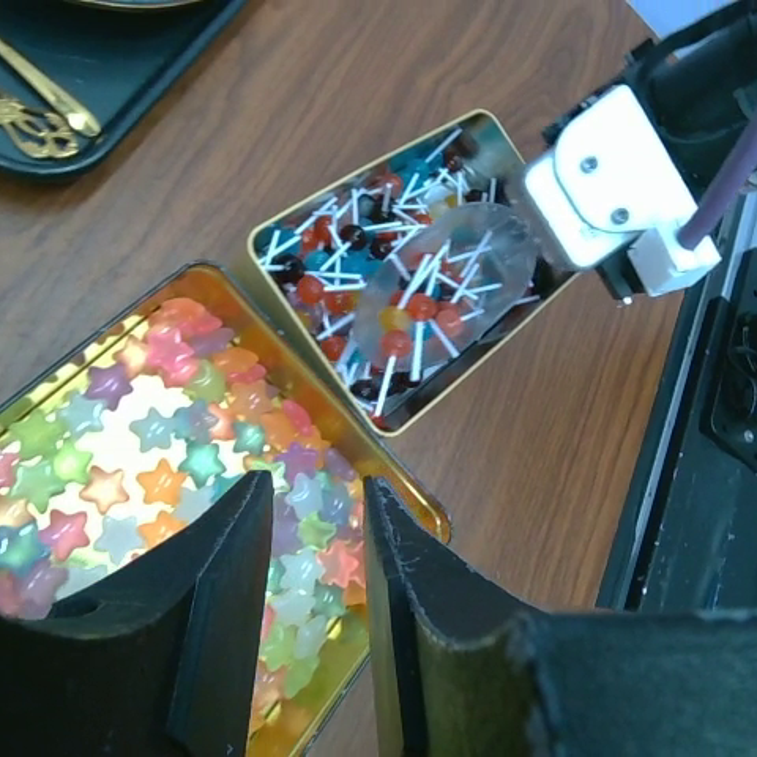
Q1. Find: distance between gripper tips and the square gold tin @ (297, 718). Measure in cm.
A1. 17.1 cm from the fingertips.

